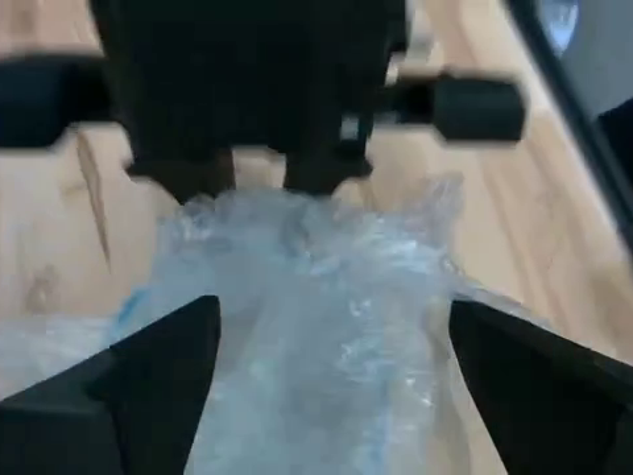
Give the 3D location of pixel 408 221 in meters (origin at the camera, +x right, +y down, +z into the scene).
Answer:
(0.056, -0.010, 0.265)

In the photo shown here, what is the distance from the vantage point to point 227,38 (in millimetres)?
88

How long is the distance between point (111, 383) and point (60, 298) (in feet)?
0.710

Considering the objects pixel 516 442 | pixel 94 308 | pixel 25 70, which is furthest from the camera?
pixel 94 308

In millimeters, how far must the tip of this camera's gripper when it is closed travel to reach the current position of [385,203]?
168

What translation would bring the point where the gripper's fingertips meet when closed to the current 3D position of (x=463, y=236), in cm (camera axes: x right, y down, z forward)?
(8.3, -2.1, 15.3)

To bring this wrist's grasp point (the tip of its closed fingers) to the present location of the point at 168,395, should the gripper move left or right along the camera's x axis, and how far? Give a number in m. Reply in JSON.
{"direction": "left", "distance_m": 0.032}

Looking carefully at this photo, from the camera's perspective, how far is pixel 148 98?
0.094 meters

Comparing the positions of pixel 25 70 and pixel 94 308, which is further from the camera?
pixel 94 308

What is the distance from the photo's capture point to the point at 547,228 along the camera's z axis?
0.875ft

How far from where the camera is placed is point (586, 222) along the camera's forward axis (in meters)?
0.269

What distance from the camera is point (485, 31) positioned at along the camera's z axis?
12.55 inches

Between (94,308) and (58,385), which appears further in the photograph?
(94,308)

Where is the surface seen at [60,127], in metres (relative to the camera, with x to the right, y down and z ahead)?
(-0.083, -0.036, 0.135)

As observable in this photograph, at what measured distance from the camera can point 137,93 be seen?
93 mm

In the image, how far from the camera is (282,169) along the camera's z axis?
0.274m

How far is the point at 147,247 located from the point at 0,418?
0.750 feet

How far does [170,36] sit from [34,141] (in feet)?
0.249

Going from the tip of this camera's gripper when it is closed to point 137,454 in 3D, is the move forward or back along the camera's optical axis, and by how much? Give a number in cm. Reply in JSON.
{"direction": "back", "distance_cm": 4.6}

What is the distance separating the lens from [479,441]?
0.225 metres

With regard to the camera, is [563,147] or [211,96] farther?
[563,147]

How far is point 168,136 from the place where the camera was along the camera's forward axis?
0.101m

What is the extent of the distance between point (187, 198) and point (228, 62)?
8.3 cm

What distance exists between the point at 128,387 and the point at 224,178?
0.370ft

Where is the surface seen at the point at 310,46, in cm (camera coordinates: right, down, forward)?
(-0.1, -4.1, 9.1)

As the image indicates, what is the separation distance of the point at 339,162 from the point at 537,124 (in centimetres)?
20.2

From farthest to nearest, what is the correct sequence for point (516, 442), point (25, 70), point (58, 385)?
1. point (25, 70)
2. point (516, 442)
3. point (58, 385)
